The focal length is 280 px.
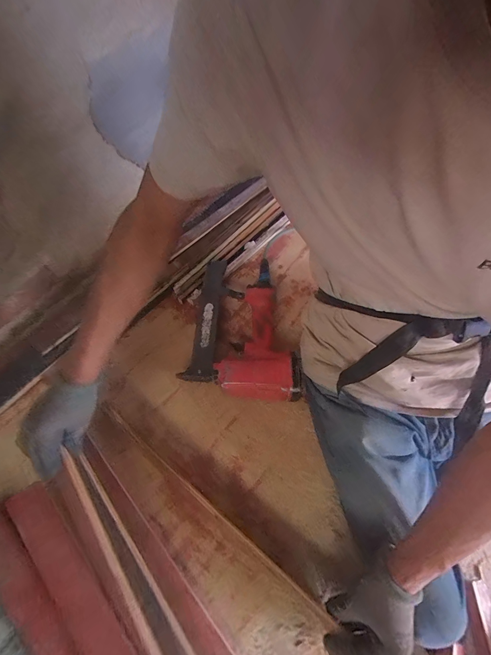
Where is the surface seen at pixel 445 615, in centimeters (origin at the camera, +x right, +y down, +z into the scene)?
(28.9, 41.5, 39.9)

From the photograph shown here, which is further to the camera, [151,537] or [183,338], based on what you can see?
[183,338]

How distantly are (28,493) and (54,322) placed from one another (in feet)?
1.275

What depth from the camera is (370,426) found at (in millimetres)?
431

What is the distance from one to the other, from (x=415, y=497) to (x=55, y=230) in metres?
0.854

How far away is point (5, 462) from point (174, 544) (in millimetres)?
338

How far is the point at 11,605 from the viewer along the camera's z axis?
379 mm

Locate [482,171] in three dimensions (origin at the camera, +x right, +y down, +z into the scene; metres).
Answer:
(0.135, -0.088, 0.165)

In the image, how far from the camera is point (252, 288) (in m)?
0.635

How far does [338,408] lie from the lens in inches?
18.36

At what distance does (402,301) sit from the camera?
34.7 cm

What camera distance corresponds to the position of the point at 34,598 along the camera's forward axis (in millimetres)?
378

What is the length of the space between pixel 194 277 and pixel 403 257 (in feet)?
1.706

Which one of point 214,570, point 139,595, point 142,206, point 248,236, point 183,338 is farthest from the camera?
point 248,236

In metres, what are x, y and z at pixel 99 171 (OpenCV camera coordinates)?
(-0.312, -0.331, 0.609)

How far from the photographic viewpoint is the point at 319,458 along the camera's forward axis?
20.91 inches

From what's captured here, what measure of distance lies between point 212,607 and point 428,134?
61.1 cm

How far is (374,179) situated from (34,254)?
66.7 cm

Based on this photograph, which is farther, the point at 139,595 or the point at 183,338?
the point at 183,338

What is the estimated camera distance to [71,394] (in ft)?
1.348

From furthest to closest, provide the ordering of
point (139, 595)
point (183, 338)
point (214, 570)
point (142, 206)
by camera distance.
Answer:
1. point (183, 338)
2. point (214, 570)
3. point (139, 595)
4. point (142, 206)

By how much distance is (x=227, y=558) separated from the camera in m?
0.448

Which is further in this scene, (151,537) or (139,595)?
(151,537)
